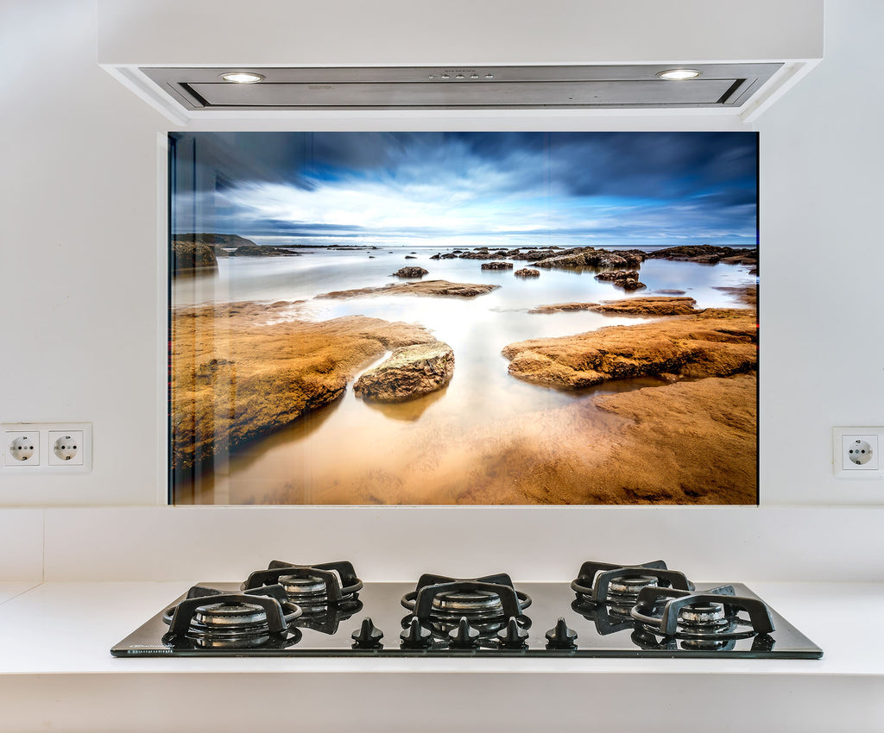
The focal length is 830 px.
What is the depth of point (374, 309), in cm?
137.5
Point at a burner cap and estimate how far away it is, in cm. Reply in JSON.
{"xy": [469, 603], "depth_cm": 110.8}
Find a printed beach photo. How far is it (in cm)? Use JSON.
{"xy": [465, 318], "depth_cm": 137.1}
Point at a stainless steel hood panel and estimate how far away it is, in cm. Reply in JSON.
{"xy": [458, 85], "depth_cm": 114.4}
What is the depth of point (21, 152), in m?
1.342
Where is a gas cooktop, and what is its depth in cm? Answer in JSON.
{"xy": [471, 619], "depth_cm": 108.9}
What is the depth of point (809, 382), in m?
1.335
